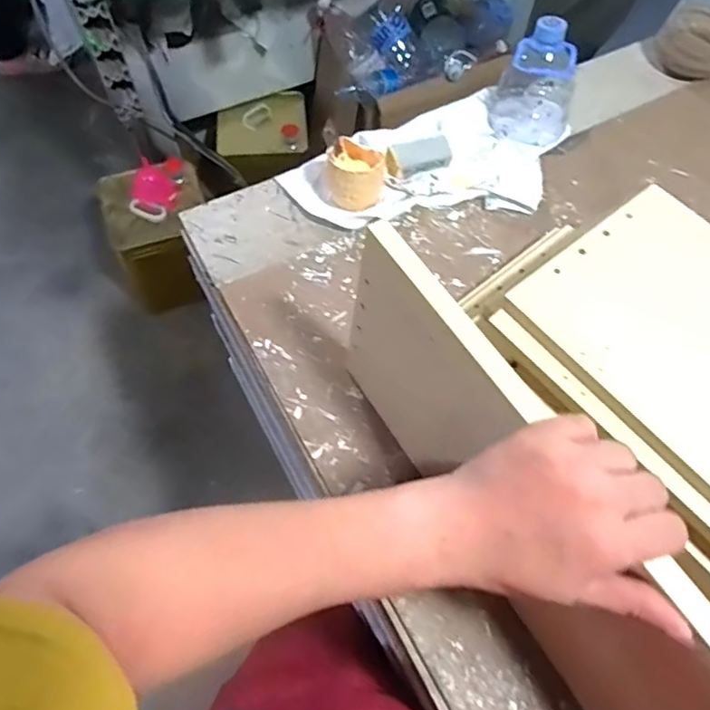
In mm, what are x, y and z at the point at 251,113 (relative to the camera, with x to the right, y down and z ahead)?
(-283, -660, 1535)

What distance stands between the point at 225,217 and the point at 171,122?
0.93 meters

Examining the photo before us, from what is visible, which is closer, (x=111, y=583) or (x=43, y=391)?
(x=111, y=583)

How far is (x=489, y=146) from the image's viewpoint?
2.258 feet

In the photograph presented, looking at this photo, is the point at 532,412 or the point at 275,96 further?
the point at 275,96

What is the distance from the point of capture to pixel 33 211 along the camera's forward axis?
167.9cm

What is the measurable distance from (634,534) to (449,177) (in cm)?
46.2

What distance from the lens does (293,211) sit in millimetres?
642

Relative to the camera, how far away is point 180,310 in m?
1.64

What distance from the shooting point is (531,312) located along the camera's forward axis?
438mm

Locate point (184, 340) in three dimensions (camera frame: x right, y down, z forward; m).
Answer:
(-0.489, -0.047, 1.659)

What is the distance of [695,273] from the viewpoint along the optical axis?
479mm

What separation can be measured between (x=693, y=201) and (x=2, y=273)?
1765 mm

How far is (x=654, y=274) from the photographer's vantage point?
1.565 ft

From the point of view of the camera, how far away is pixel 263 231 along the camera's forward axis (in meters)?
0.62

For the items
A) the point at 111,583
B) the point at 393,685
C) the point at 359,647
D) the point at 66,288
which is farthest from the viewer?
the point at 66,288

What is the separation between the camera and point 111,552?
297 millimetres

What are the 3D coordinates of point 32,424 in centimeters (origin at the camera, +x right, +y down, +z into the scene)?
(-82.3, 17.2, 149.9)

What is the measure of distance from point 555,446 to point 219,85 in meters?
1.45

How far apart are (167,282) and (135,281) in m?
0.08

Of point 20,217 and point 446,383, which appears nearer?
point 446,383

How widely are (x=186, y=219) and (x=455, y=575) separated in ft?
1.60

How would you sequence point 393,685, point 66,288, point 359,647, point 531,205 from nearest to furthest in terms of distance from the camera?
point 393,685, point 359,647, point 531,205, point 66,288
